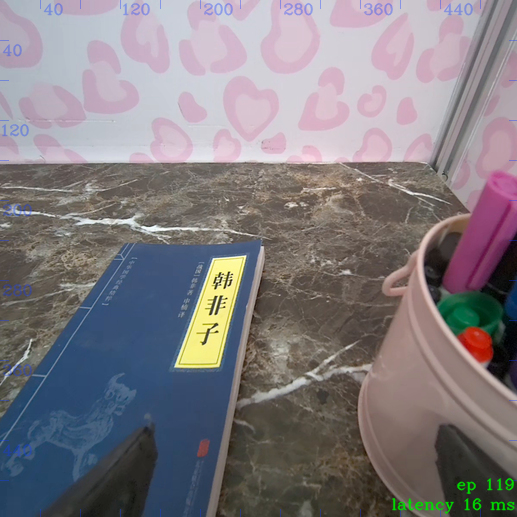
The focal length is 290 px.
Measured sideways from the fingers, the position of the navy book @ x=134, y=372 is 98 mm left.
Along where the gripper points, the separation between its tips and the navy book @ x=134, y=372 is 71 mm.
